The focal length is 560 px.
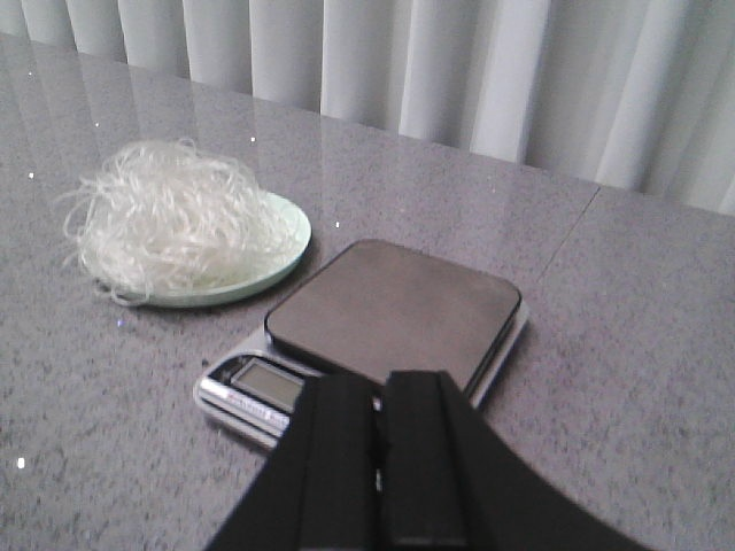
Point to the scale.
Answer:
(260, 390)

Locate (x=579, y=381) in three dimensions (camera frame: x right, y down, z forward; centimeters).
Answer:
(14.5, 8.1, 38.4)

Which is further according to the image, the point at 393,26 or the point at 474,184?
the point at 393,26

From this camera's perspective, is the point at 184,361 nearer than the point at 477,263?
Yes

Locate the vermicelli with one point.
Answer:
(173, 218)

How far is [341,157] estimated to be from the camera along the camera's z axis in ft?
2.27

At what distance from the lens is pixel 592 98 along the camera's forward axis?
67.0 centimetres

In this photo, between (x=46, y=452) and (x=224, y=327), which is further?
(x=224, y=327)

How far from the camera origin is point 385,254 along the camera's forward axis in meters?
0.44

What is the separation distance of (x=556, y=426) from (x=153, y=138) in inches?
22.90

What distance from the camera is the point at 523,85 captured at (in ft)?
2.21

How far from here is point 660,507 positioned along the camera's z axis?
0.31 metres

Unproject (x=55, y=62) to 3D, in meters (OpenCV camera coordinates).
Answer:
(-0.522, -0.338, 0.967)

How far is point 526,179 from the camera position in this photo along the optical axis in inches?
26.26

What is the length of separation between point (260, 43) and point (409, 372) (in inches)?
33.02

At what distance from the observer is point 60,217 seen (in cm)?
53.0

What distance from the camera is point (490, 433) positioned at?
8.6 centimetres

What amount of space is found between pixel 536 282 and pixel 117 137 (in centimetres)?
53.2

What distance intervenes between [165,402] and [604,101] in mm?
574
